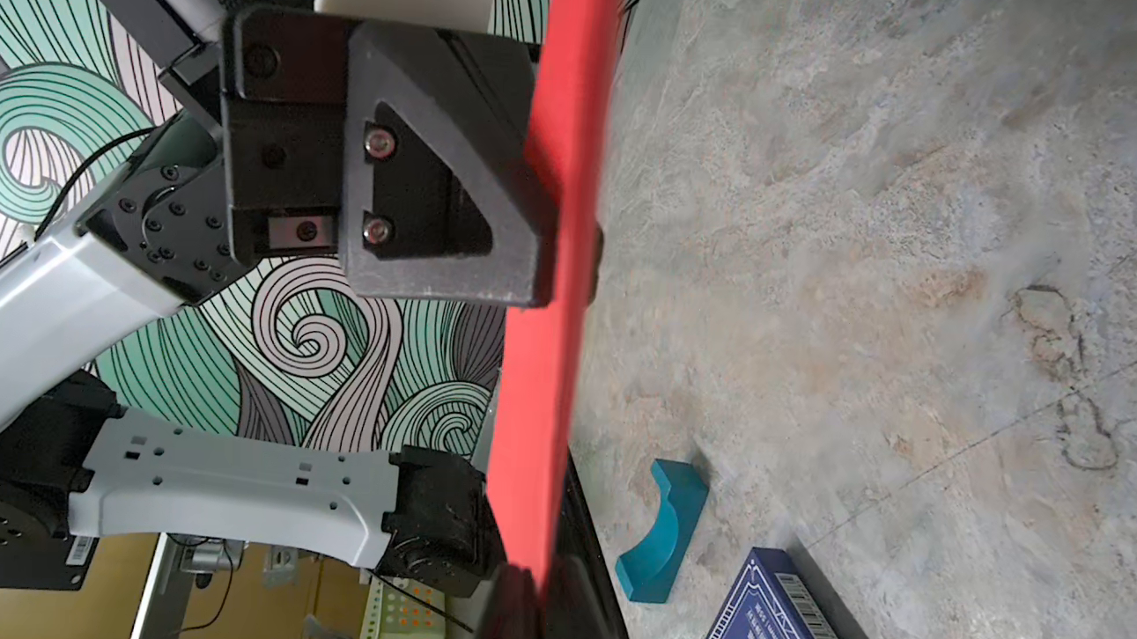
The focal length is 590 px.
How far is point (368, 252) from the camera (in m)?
0.15
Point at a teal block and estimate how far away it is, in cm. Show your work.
Location: (648, 565)
Edge pixels: (636, 600), (686, 463)
Span in the image = sqrt((686 - 636)**2 + (600 - 463)**2) = 146 px
Actual span ~ 8.1 cm
Distance from the camera = focal length * actual span / span in the image = 590 * 8.1 / 146 = 32.7 cm
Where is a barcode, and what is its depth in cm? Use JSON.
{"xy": [795, 591], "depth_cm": 24.9}
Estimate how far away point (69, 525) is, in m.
0.37
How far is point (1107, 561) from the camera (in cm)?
16.2
